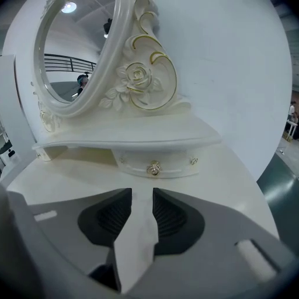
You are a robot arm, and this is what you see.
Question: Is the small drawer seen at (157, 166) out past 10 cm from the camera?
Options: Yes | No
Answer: Yes

